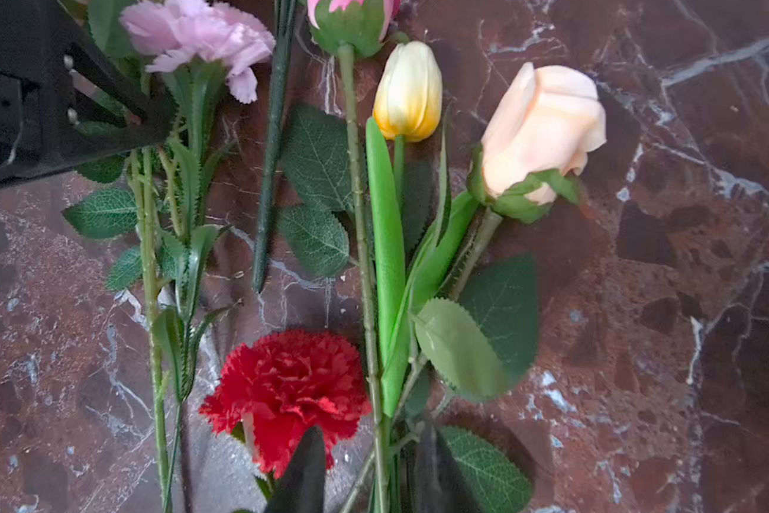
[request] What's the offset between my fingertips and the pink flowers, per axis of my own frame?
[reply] left 7.5 cm, up 7.7 cm, forward 12.9 cm
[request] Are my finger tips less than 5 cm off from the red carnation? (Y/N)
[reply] N
